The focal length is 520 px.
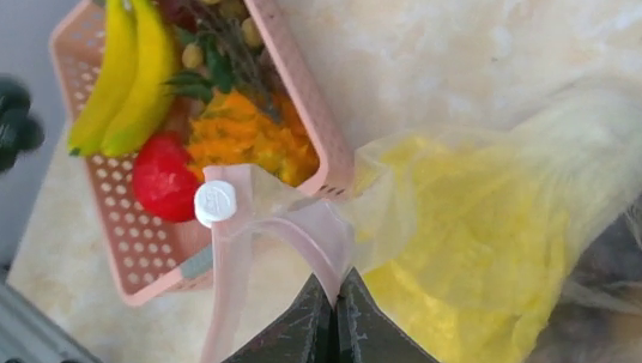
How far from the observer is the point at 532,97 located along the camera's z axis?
1.209ft

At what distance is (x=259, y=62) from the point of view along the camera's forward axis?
0.402 metres

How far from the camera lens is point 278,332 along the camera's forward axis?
0.095 metres

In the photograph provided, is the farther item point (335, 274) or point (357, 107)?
point (357, 107)

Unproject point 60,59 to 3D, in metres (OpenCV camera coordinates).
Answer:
(-0.250, -0.117, 0.514)

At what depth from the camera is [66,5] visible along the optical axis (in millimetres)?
644

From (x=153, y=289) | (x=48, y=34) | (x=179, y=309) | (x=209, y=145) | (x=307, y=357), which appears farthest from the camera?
(x=48, y=34)

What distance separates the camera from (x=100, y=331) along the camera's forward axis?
21.38 inches

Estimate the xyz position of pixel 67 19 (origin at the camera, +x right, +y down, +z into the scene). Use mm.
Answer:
(-242, -155, 515)

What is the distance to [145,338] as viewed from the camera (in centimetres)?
51.0

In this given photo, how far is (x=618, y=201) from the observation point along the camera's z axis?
0.311 m

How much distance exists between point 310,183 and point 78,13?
0.318 meters

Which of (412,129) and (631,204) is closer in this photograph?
(631,204)

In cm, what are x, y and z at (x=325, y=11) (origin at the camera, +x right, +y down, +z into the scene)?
(0.4, -15.2, 47.1)

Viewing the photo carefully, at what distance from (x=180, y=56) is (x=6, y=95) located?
0.292 metres

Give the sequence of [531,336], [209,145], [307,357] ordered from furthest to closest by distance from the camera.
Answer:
1. [209,145]
2. [531,336]
3. [307,357]

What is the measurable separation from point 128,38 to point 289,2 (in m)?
0.151

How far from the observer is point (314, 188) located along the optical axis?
346 mm

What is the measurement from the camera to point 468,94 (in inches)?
15.46

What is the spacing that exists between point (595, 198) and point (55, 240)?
1.827 ft

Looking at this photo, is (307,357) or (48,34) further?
(48,34)

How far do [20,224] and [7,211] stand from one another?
2.7cm

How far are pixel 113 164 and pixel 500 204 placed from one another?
0.344 m
